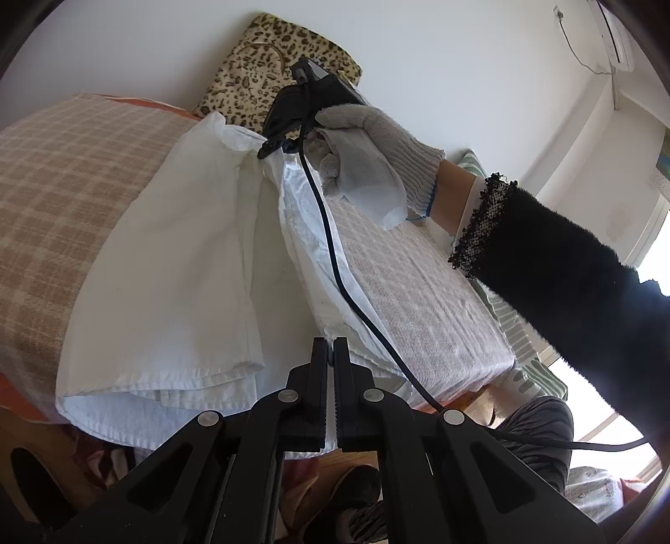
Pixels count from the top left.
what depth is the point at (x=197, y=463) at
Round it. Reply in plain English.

Looks like 5cm.

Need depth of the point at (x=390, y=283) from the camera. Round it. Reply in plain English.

Depth: 37cm.

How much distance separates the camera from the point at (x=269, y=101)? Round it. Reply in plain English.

That's 54cm.

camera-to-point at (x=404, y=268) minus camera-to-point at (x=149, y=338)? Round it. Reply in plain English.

It's 35cm farther away.

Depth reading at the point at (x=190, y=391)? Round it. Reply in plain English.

11cm from the camera.

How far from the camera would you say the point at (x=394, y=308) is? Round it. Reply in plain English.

Approximately 32cm.

